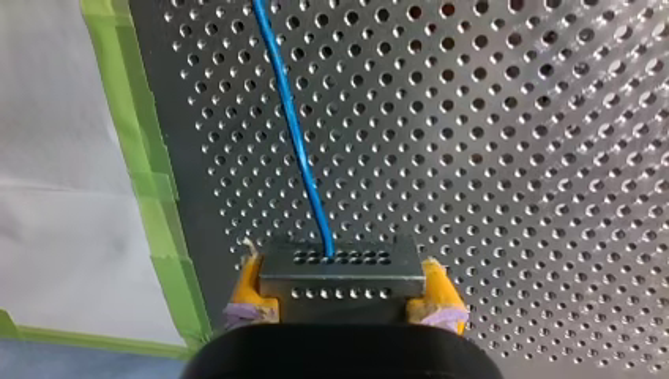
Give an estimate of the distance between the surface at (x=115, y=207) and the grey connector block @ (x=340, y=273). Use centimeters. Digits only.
38.4
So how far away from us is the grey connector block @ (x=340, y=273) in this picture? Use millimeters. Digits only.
116
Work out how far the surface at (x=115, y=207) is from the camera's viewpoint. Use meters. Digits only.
0.441
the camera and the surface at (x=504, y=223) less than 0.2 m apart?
No.
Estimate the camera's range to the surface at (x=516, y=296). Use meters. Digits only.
0.387
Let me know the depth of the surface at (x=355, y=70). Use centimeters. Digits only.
32.2
